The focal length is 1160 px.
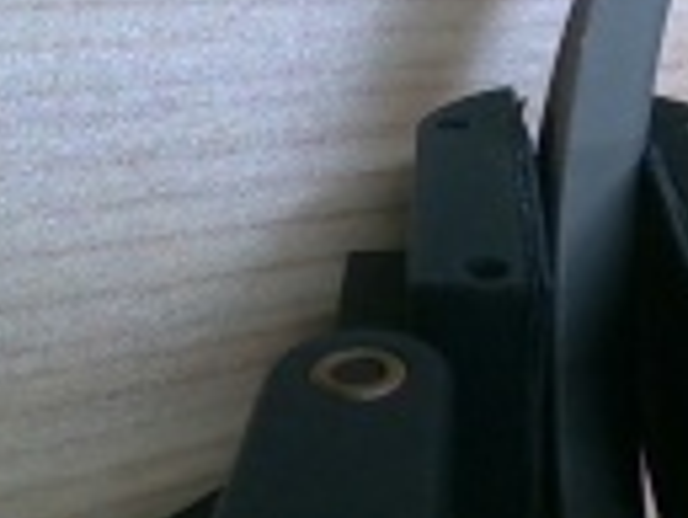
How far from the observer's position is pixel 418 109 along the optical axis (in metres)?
0.112

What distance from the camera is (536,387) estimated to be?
76mm

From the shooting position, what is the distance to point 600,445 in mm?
83

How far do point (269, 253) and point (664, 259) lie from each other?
3.8 cm

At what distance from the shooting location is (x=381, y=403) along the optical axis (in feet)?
0.226

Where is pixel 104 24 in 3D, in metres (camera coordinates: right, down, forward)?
(-0.021, -0.020, 0.101)

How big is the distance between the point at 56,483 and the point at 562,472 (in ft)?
0.130

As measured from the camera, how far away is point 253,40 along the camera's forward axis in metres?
0.106

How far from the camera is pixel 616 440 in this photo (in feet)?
0.275

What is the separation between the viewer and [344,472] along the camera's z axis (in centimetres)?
6.4

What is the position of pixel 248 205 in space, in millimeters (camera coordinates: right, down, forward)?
(-8, -5, 104)

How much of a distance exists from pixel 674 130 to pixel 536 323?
0.025 m

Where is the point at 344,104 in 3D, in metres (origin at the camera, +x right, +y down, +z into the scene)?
(0.000, -0.015, 0.109)

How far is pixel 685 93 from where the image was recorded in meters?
0.120

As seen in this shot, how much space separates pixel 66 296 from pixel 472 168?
0.035 metres

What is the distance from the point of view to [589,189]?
86 millimetres
